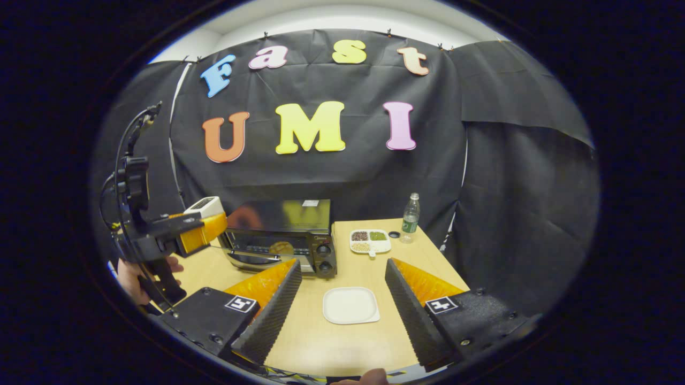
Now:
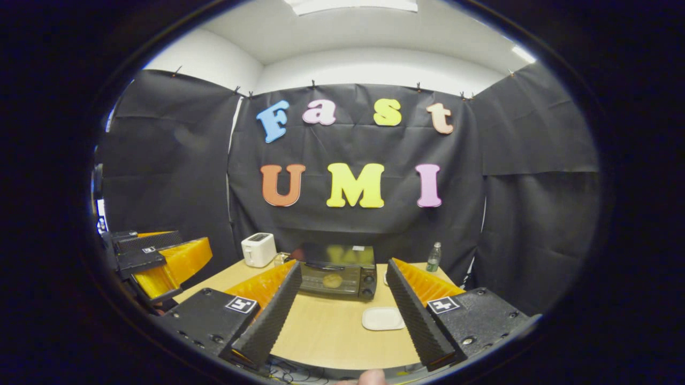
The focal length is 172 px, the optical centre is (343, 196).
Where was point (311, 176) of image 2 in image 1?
[257, 122]
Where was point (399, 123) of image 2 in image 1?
[363, 61]
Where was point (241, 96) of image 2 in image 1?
[188, 63]
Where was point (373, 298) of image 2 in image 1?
[336, 274]
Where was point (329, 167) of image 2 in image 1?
[278, 109]
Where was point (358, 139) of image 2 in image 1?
[312, 78]
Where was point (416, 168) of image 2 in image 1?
[384, 105]
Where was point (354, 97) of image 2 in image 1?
[310, 40]
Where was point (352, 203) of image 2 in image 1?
[306, 147]
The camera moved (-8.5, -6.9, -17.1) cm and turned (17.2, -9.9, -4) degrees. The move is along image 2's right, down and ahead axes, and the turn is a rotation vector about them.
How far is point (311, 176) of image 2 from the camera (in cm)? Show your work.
Same point in image 1: (257, 122)
Lens distortion: too large to triangulate
Depth by eye ≈ 108.3 cm
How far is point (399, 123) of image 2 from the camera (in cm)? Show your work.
Same point in image 1: (363, 61)
Lens distortion: too large to triangulate
Depth by eye ≈ 105.4 cm
